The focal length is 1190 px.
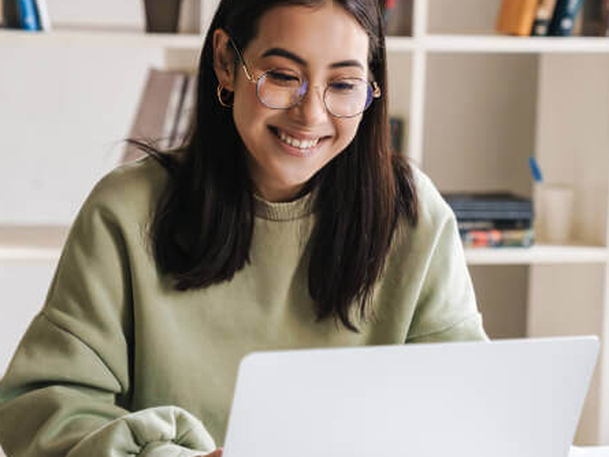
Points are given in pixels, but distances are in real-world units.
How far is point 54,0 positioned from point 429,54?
809 mm

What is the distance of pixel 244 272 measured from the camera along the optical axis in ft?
4.54

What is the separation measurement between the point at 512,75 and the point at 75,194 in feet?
3.28

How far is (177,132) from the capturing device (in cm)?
223

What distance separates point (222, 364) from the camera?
1378mm

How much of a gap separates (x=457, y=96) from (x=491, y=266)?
390 mm

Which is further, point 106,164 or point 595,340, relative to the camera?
point 106,164

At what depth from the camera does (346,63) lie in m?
1.29

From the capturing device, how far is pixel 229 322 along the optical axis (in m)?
1.38

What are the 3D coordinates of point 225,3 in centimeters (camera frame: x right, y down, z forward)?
(-9, -26, 137)

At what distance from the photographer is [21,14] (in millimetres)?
2128

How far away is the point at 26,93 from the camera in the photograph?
254 centimetres

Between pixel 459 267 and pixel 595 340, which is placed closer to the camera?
pixel 595 340

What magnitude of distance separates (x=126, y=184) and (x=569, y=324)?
134 cm

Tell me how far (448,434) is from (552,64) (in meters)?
1.76

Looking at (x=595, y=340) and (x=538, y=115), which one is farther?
(x=538, y=115)

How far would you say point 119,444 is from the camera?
111 centimetres

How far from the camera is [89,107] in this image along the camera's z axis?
2.57 metres

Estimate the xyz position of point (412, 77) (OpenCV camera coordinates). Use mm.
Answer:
(202, -282, 2216)

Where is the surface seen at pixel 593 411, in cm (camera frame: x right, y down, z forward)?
(58, 37, 239)

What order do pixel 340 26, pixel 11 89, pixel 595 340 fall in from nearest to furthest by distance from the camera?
pixel 595 340
pixel 340 26
pixel 11 89

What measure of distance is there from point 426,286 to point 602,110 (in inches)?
40.4

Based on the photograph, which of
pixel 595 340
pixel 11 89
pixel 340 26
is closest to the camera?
pixel 595 340
